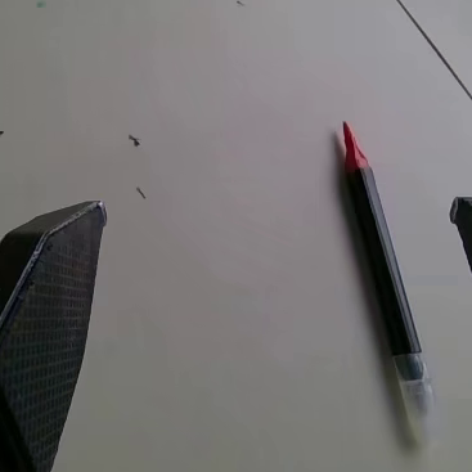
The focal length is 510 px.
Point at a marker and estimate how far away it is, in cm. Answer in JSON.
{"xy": [400, 331], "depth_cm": 18.8}
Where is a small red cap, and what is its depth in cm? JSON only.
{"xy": [355, 160], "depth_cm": 22.1}
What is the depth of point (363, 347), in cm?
20.1
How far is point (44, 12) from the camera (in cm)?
23.6
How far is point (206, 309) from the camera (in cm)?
19.2
